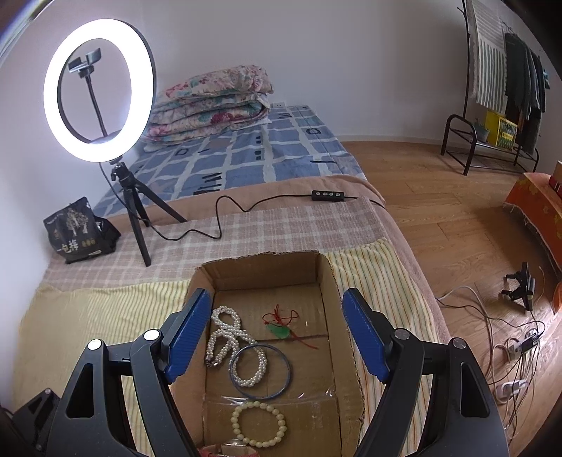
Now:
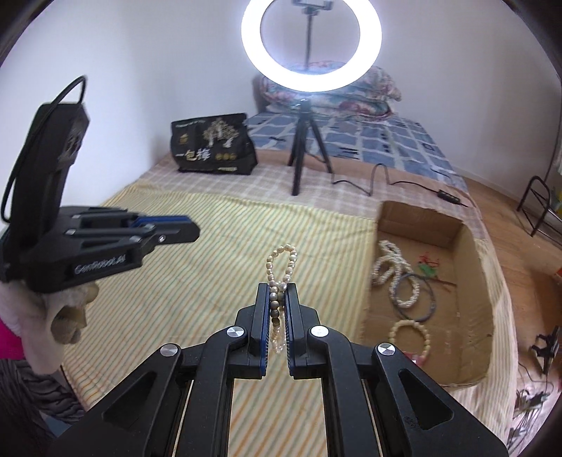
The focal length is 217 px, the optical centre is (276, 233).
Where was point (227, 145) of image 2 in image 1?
[85, 231]
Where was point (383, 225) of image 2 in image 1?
[220, 284]
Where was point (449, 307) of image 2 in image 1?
[317, 370]
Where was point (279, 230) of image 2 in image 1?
[130, 318]
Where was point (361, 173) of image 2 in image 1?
[213, 209]
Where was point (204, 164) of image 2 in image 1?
[79, 253]
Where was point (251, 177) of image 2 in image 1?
[114, 255]
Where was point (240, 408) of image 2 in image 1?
out of view
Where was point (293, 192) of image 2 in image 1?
[146, 263]
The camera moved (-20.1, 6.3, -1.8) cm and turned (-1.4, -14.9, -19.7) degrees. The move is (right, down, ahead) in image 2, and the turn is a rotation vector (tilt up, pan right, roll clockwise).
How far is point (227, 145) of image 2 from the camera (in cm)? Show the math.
In image 1: (85, 231)
Lens distortion: too large to triangulate
Estimated depth ≈ 48.5 cm
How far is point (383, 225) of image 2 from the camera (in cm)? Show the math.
In image 1: (220, 284)
Lens distortion: too large to triangulate
Estimated depth ≈ 33.1 cm
